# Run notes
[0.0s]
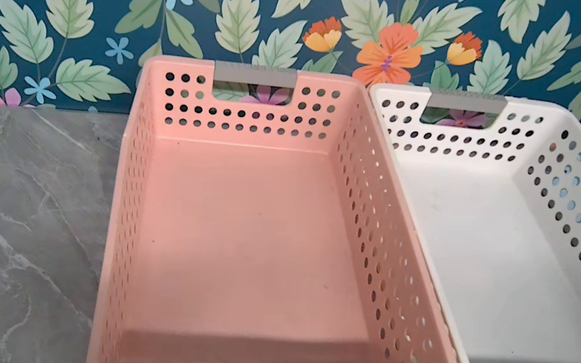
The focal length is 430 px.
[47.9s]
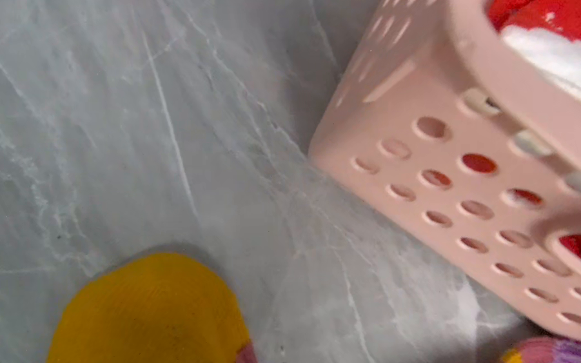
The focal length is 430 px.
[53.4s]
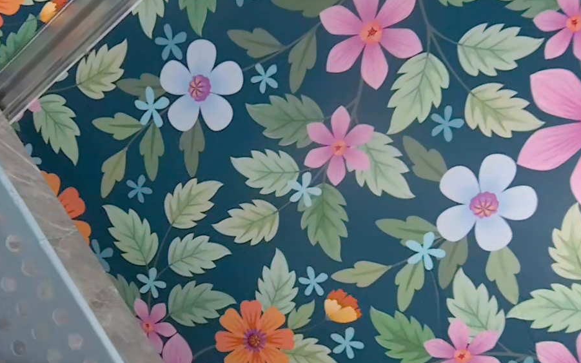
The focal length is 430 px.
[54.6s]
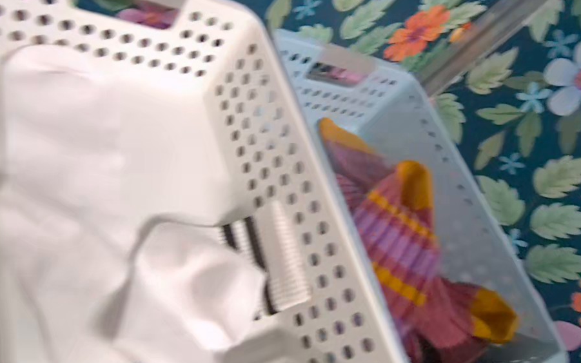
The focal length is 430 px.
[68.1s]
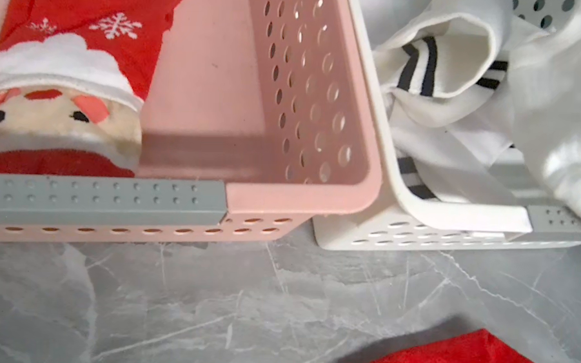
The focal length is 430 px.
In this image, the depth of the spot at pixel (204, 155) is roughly 242 mm.
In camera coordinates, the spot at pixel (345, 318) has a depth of 242 mm.
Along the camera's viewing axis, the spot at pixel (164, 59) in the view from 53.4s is 458 mm out.
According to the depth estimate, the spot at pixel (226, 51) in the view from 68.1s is 277 mm from the camera.
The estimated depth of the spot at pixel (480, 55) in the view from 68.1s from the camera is 264 mm.
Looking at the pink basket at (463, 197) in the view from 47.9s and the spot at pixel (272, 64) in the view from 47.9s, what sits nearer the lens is the pink basket at (463, 197) in the view from 47.9s.
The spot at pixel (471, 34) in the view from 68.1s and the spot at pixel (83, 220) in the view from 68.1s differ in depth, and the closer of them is the spot at pixel (83, 220) in the view from 68.1s.
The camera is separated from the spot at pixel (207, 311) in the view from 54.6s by 255 mm.
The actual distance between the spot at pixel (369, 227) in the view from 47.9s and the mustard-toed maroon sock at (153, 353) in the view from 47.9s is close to 89 mm.
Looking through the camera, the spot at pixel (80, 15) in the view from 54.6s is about 284 mm away.
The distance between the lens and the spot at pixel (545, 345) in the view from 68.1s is 291 mm.
